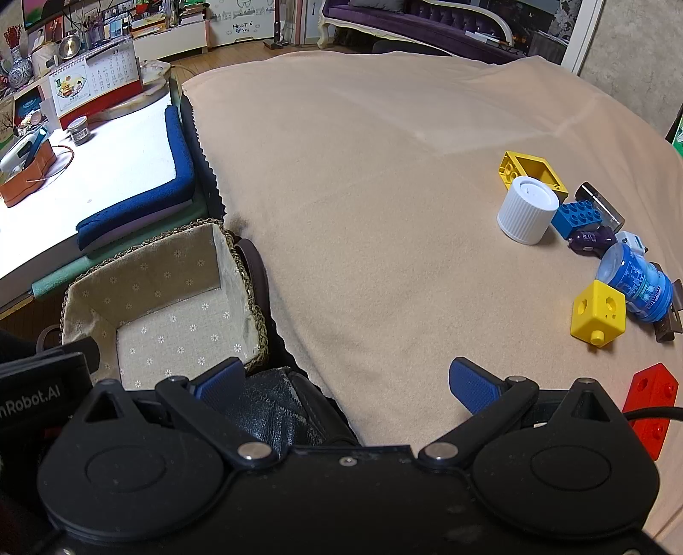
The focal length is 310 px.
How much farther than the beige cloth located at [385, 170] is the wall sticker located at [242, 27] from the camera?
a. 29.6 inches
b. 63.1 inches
b.
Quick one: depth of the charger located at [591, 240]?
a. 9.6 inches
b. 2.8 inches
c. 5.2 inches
a.
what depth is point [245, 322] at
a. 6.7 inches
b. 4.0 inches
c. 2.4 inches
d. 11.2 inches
d.
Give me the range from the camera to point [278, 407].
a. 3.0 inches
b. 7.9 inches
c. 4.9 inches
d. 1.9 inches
b.
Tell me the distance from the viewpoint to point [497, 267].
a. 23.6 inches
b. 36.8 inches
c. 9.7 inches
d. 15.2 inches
c.
